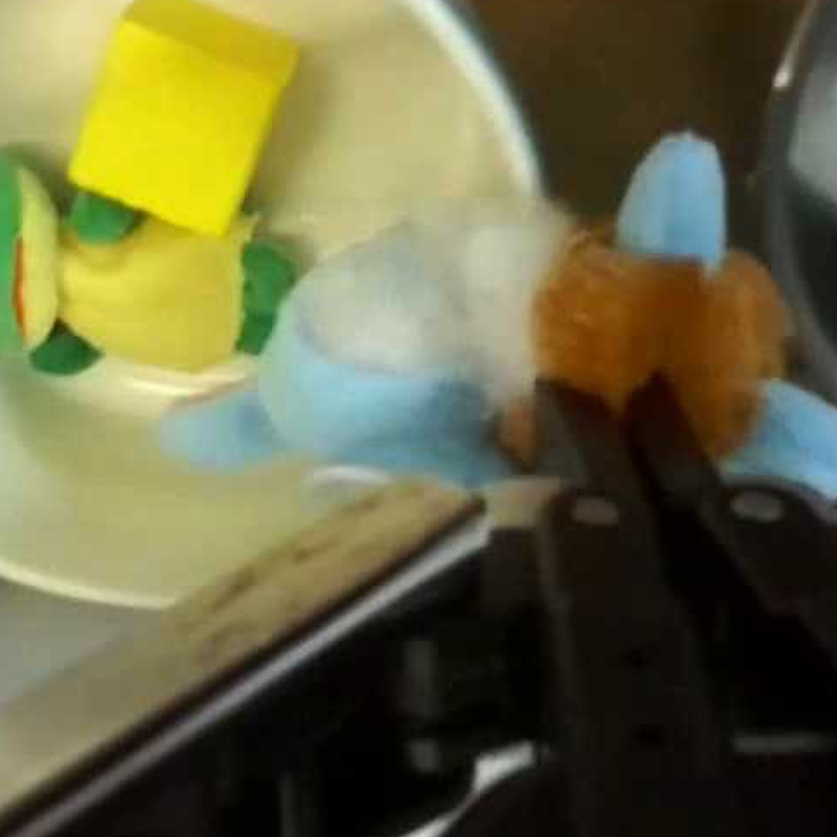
Q: The yellow cube at <198, 68> width? Roughly is fine. Spell it out.
A: one inch
